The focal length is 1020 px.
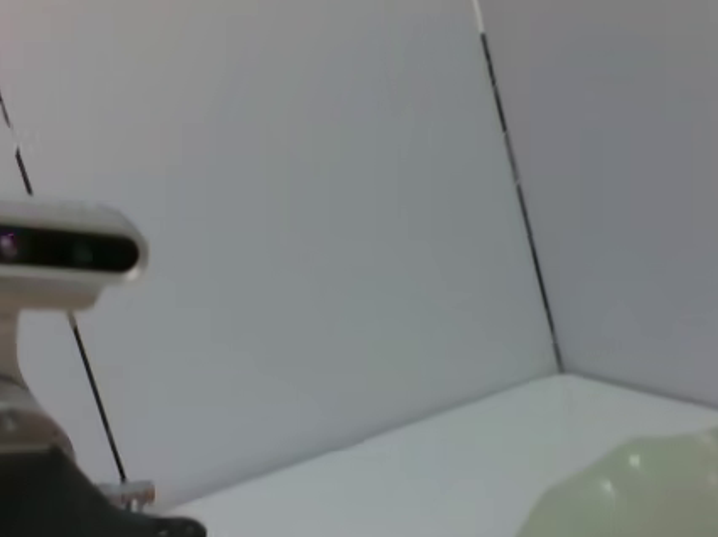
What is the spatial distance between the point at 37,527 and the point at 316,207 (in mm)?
578

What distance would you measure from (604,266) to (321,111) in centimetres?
26.9

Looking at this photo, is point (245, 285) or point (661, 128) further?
point (245, 285)

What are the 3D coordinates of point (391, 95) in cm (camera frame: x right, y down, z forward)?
(2.8, -14.9, 88.7)

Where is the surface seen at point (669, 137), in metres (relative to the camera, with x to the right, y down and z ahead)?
(0.214, -0.090, 0.707)

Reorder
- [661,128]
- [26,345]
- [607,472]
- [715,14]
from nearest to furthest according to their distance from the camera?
[607,472] → [715,14] → [661,128] → [26,345]

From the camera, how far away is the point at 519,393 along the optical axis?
908 millimetres

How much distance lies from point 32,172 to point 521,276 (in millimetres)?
429

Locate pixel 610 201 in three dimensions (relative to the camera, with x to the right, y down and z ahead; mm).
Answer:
(196, -52, 798)

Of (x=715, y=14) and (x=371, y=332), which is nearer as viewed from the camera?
(x=715, y=14)

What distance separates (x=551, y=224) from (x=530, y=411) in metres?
0.166

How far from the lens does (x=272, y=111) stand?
2.807ft

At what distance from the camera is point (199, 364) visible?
848 millimetres

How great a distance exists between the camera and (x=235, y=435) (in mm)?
859

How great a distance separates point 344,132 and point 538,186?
0.577 feet

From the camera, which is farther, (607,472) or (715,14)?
(715,14)

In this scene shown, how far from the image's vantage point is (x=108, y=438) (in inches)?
32.69

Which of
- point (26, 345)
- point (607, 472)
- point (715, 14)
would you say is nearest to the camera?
point (607, 472)

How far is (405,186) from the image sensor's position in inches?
35.24

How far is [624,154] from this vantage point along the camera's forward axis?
763 mm

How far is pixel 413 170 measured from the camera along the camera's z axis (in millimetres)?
897

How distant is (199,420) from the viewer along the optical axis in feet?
2.789

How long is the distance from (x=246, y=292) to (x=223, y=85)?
17.0 cm
